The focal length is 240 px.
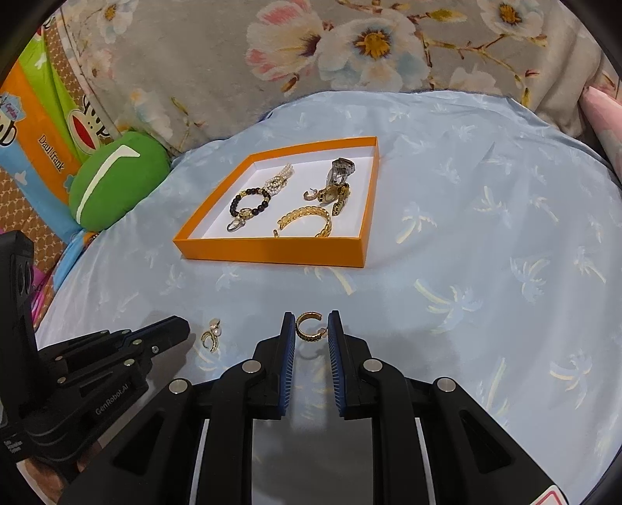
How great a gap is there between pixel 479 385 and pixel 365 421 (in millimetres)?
70

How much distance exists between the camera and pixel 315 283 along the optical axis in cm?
18.8

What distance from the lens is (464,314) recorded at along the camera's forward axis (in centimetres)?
13.4

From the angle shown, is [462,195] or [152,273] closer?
[462,195]

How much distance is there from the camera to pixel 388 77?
0.360 metres

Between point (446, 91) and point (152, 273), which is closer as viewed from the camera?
point (152, 273)

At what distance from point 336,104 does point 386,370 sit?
0.464 m

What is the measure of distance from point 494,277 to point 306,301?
0.146m

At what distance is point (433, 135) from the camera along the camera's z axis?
29.0 centimetres

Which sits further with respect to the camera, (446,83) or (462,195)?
(446,83)

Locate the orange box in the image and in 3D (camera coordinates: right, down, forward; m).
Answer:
(272, 255), at (-0.034, -0.006, 0.203)

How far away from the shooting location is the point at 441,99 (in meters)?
0.335

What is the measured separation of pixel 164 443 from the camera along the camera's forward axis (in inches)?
1.59

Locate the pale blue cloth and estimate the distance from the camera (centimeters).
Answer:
[486, 202], 18.8 centimeters

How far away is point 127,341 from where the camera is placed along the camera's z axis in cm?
11.9

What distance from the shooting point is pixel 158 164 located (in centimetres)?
52.8

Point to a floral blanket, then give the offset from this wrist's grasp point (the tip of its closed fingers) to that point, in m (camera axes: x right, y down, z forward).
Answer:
[272, 58], offset (-0.082, -0.449, 0.226)

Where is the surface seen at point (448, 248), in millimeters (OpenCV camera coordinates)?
(110, -10, 173)

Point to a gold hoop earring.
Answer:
[309, 327]

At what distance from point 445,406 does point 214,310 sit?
0.613ft

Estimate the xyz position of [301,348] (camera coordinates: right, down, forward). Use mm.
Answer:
(-7, 58, 153)
